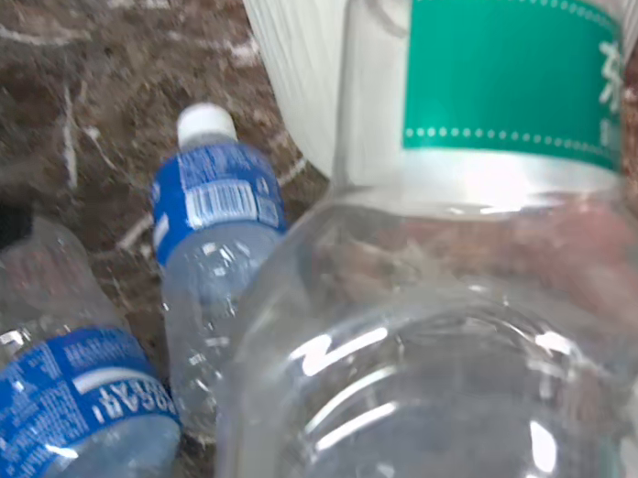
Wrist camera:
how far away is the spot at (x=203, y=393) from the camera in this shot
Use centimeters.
I'd estimate 26.0 centimeters.

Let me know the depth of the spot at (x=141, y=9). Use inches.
Approximately 19.2 inches.

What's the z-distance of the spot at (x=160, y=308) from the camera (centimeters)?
Depth: 34.6 centimeters.

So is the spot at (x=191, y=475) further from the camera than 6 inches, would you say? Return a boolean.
true

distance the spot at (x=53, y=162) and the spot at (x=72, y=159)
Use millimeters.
About 11 millimeters.

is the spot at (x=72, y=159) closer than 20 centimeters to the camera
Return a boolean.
false

